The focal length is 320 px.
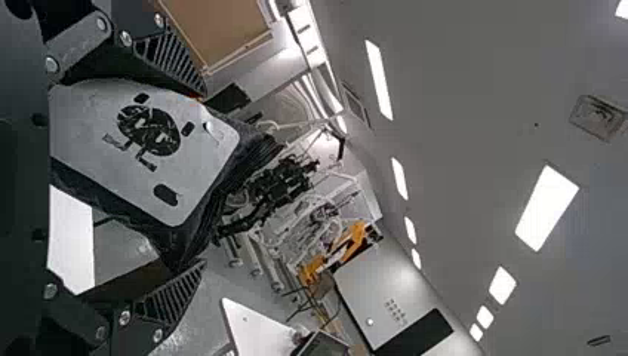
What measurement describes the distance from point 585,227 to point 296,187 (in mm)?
2497

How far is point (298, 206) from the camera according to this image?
5.343m

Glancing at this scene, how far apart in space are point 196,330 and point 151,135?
2.318 metres

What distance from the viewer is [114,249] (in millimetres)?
1947

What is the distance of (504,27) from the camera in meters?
2.125

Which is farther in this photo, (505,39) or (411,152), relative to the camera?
(411,152)

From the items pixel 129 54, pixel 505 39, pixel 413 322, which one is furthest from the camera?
pixel 413 322

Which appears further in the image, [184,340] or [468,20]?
[468,20]

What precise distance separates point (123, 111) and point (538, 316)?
17.373 ft

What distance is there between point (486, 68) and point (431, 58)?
70.4 centimetres

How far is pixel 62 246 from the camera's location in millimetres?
507

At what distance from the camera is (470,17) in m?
2.346

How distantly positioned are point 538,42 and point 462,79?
2.872 ft

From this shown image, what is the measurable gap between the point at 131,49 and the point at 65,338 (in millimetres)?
103

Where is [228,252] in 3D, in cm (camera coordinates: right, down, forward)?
(-97.1, 82.2, 345.9)

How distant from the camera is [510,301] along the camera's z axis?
185.68 inches

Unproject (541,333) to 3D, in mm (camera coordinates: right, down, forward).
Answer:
(3025, 2130, 4339)

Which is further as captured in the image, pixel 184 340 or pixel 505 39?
pixel 505 39

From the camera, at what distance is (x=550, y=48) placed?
6.247ft

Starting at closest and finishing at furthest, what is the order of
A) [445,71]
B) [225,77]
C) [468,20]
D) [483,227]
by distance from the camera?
[468,20], [445,71], [483,227], [225,77]

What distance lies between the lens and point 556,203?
247.5 cm

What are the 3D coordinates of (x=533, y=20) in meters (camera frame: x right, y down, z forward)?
(1.282, -0.934, 1.903)

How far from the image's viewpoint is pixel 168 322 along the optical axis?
0.472 feet
